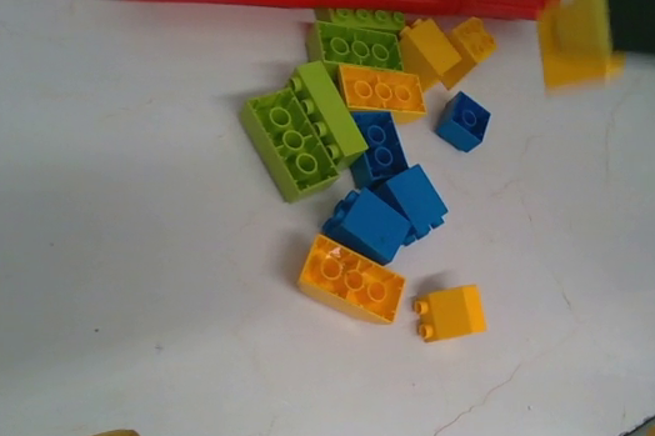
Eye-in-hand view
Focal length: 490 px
> On a slide of this picture viewed from its reverse side, which way from the blue brick at [463, 123] is the lime green brick at [279, 129], right or left? Return JSON.
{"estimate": "right"}
> Sliding the lime green brick at [279, 129] away from the blue brick at [463, 123]? Push it left or right, as the camera sees it? Return JSON.
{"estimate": "left"}
